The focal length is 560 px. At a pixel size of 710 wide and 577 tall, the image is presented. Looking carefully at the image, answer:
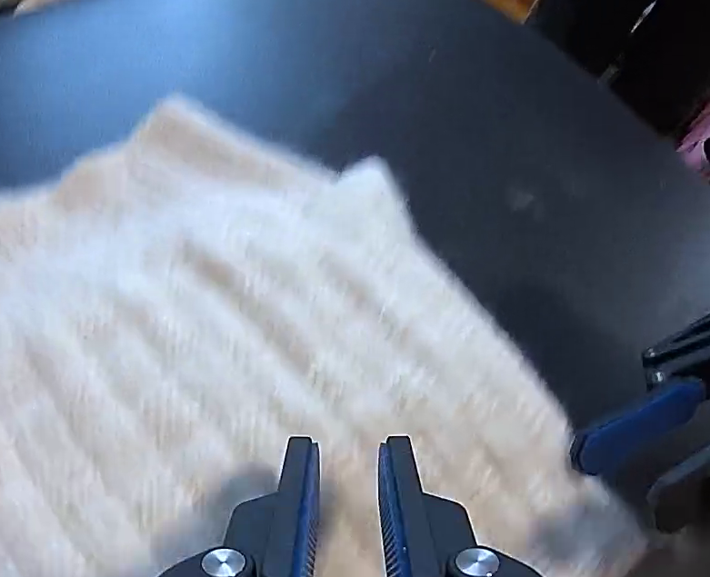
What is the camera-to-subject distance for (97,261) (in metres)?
0.18

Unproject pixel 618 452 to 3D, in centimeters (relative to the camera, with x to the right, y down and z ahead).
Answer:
(8.3, 5.1, 15.6)

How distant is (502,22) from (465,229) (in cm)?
28.6

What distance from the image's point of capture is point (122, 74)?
10.01 inches

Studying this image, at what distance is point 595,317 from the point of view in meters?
0.25

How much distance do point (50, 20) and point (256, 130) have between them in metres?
0.16

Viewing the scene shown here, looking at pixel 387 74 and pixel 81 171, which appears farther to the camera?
pixel 387 74

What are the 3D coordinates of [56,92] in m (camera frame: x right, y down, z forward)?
(-0.144, -0.097, 0.233)

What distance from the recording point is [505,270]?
0.25 m

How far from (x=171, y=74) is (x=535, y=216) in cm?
20.5

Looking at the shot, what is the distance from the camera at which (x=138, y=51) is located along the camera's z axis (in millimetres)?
270

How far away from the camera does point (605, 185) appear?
0.33 meters

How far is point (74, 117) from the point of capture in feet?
0.74

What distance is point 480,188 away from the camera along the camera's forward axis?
282 mm

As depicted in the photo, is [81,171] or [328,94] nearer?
[81,171]

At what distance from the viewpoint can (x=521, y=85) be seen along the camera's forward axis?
1.219 ft

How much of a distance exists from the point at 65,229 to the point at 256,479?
0.12m

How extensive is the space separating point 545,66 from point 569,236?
0.668ft

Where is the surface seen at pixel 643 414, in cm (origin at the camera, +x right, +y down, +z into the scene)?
(9.1, 3.9, 15.7)

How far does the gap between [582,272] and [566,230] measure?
0.092 ft
